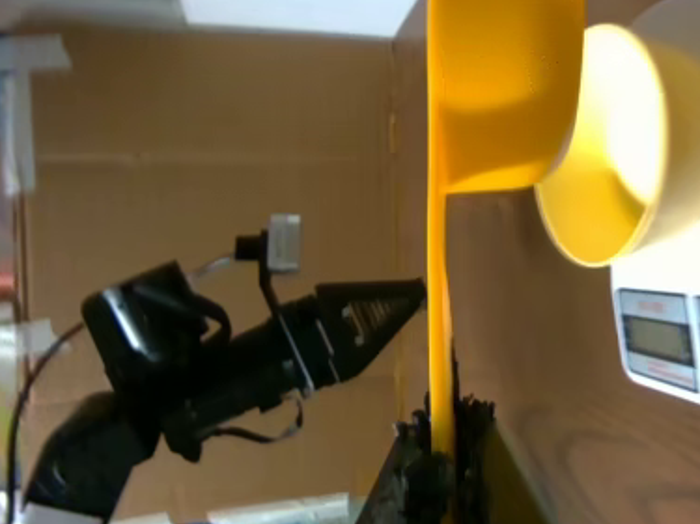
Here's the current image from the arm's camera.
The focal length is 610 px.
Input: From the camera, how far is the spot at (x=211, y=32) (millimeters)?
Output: around 1033 millimeters
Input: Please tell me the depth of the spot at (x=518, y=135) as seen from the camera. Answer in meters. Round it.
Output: around 0.11 meters
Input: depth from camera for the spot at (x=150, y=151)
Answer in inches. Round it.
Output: around 40 inches
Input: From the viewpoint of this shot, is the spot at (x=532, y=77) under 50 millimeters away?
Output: no
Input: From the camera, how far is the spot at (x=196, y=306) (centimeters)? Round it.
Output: around 45 centimeters
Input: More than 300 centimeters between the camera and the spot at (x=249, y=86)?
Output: no
